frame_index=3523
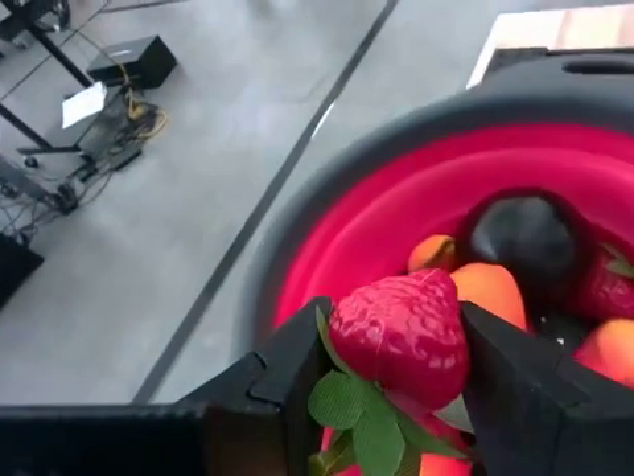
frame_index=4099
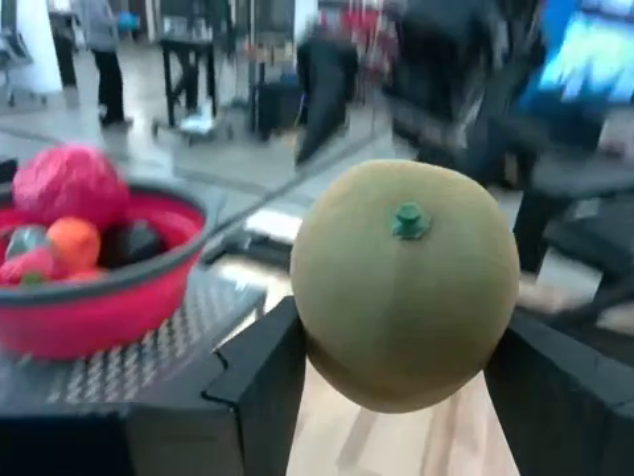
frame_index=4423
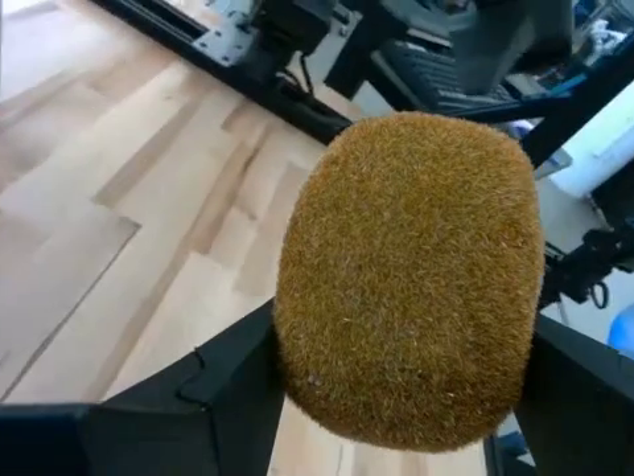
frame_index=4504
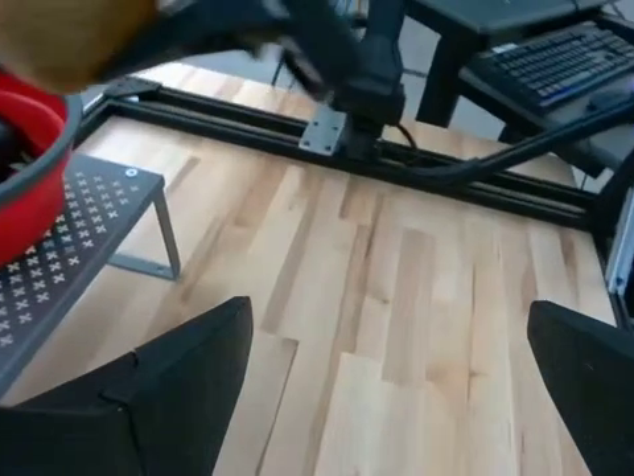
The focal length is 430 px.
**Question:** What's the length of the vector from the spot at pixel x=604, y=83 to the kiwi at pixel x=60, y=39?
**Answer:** I get 86.5 centimeters.

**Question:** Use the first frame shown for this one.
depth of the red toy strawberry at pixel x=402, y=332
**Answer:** 8.3 centimeters from the camera.

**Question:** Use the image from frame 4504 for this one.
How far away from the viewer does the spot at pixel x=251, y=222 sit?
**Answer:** It's roughly 53.4 centimeters from the lens.

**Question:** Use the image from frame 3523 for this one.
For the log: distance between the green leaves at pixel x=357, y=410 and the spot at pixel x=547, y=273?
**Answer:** They're about 11.6 centimeters apart.

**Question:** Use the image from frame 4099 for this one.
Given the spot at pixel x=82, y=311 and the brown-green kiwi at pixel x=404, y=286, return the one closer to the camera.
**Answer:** It looks like the brown-green kiwi at pixel x=404, y=286 is nearer.

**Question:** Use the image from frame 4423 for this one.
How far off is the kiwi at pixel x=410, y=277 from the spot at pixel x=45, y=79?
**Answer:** Around 45.3 centimeters, point to point.

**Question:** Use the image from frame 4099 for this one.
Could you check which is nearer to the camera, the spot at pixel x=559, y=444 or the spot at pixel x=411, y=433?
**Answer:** the spot at pixel x=559, y=444

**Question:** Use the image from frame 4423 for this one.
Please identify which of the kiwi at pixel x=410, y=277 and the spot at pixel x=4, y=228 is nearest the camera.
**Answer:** The kiwi at pixel x=410, y=277 is nearer.

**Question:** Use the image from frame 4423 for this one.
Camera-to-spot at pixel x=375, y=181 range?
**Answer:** Depth: 7.8 centimeters.

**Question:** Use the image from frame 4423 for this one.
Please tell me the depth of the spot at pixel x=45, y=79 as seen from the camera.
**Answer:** About 41.1 centimeters from the camera.

